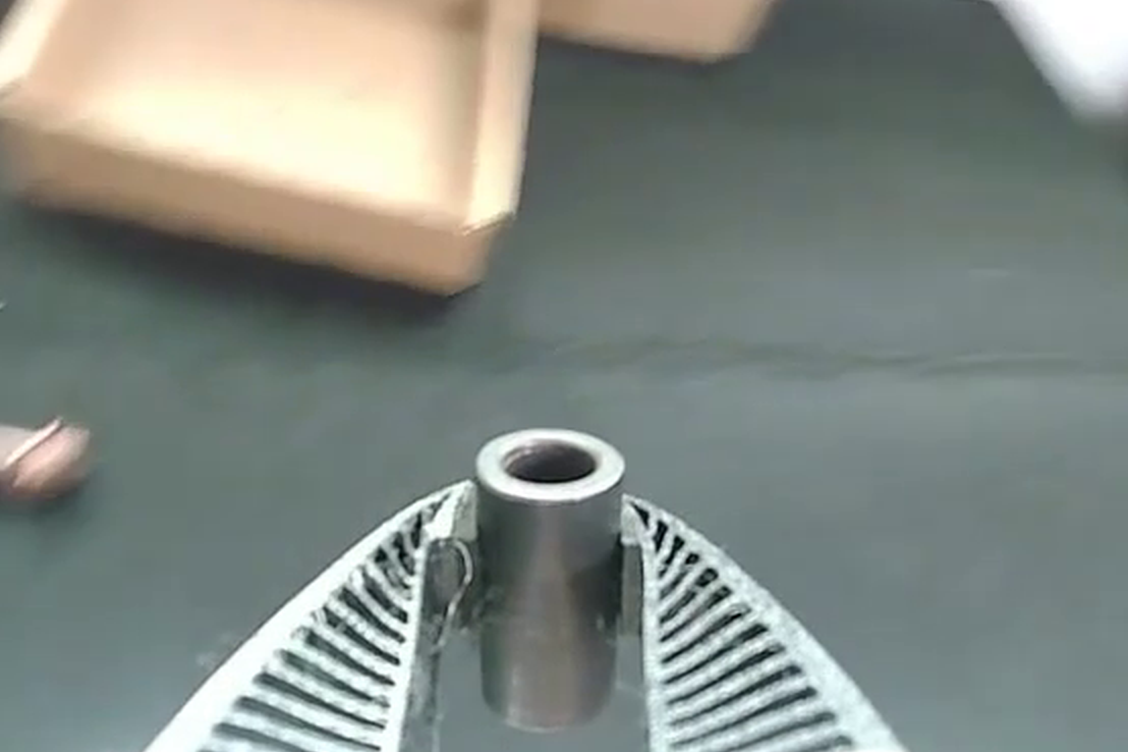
1. quick check: the sleeve located at <548, 594> or the cardboard box located at <235, 206> closer to cam?
sleeve
2. Hey, how wide's the sleeve located at <548, 594>, in centimetres? Number only.
1.9
3. What's the end-to-end length of the sleeve located at <548, 594>, in centimetres? Number only.
4.2
